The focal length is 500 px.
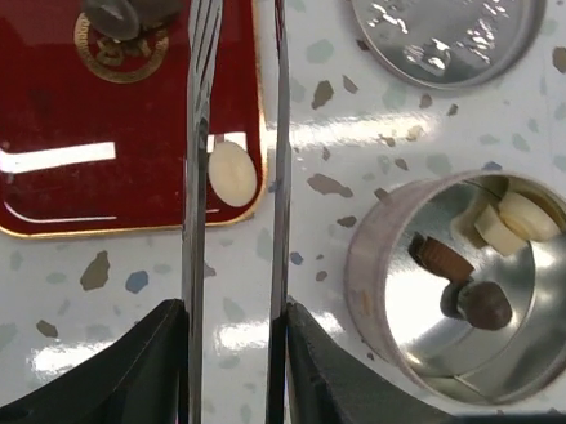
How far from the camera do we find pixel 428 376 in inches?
13.13

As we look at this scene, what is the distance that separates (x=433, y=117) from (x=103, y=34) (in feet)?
0.72

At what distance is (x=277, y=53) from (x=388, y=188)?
0.375 feet

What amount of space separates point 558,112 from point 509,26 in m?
0.07

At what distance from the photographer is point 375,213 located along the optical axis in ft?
1.05

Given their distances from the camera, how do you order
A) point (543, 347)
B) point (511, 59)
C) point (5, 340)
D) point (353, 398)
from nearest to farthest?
point (353, 398), point (5, 340), point (543, 347), point (511, 59)

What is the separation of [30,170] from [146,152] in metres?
0.07

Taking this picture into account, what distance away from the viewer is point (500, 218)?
1.068 feet

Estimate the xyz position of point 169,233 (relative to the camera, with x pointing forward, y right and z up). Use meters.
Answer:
(0.313, -0.071, -0.014)

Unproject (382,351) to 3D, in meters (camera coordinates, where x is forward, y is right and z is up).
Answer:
(0.309, 0.061, -0.086)

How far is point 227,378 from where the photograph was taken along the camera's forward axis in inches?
12.55

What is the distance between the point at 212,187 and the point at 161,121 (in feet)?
0.17

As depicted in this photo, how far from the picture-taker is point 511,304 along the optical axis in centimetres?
34.8

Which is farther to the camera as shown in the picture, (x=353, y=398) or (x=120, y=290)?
(x=120, y=290)

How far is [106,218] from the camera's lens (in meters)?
0.30

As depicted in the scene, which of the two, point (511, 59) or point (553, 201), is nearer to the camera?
point (553, 201)

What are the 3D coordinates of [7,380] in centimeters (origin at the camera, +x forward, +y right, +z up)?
(29.4, -16.8, -10.3)

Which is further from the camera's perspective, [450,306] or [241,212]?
[450,306]

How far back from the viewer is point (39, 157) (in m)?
0.30

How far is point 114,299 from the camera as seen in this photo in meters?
0.31

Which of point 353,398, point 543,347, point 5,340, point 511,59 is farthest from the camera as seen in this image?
point 511,59

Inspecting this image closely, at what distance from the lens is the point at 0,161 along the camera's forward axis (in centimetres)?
29.2

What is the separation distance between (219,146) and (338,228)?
95 millimetres
